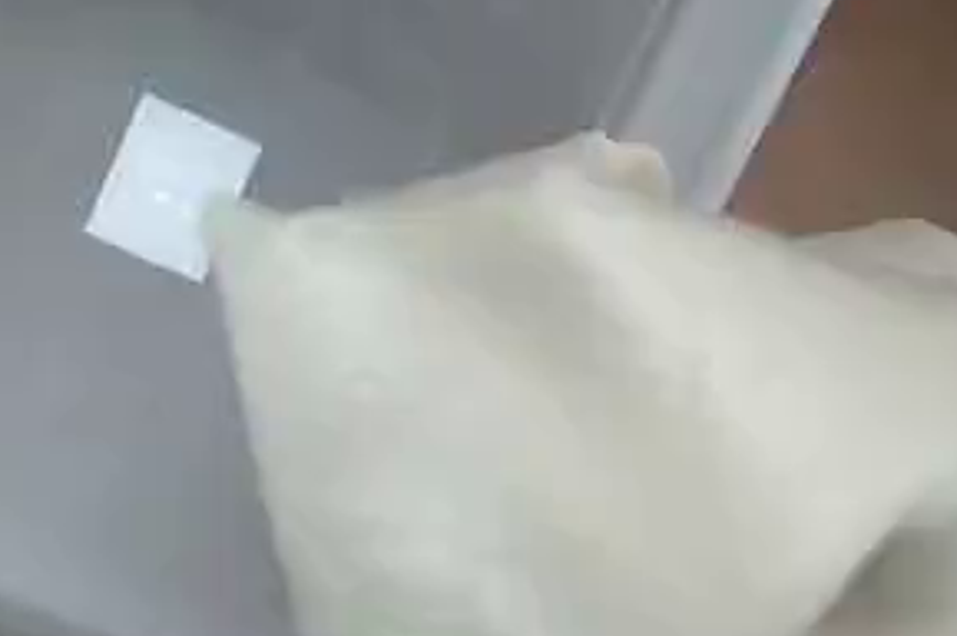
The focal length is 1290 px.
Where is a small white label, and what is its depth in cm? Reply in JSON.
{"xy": [177, 163], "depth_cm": 37.4}
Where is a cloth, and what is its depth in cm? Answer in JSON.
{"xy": [624, 462], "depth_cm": 14.3}
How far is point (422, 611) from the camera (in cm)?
13.1
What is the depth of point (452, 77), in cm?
38.0
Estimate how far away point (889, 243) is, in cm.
18.4
